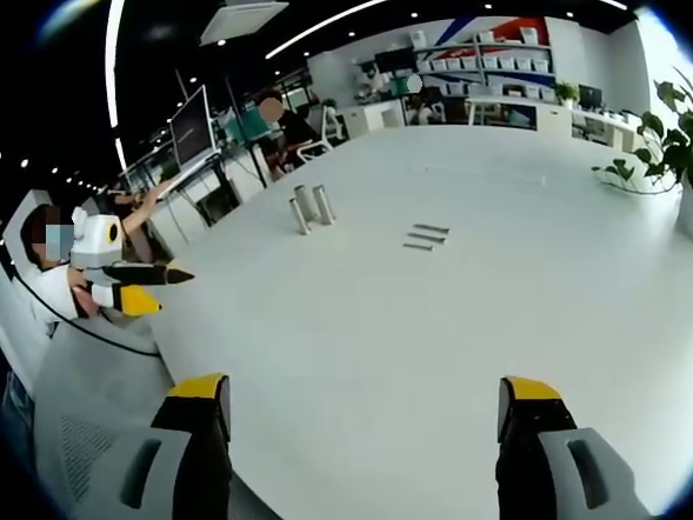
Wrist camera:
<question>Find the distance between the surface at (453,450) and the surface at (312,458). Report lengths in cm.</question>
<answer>10.1</answer>
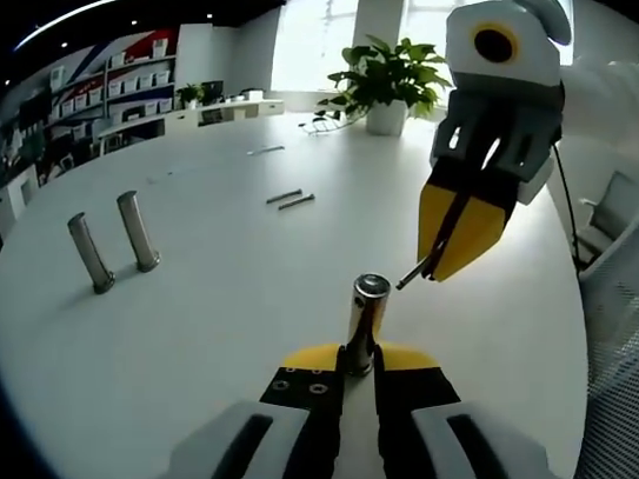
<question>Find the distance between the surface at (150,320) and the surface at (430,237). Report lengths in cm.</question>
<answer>18.5</answer>
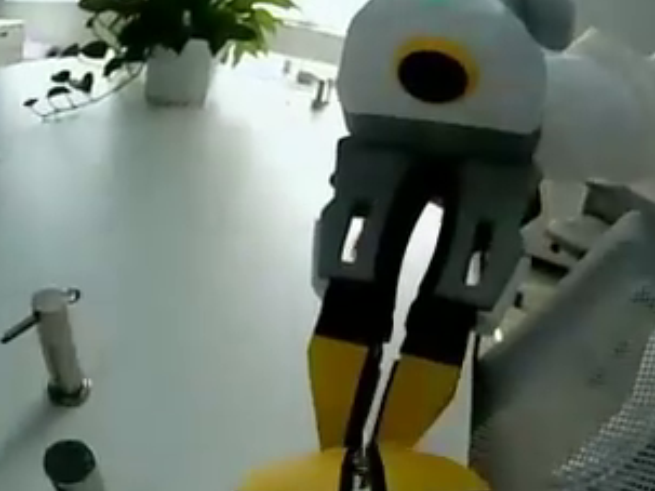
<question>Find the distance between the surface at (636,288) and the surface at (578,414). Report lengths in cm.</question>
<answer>8.5</answer>
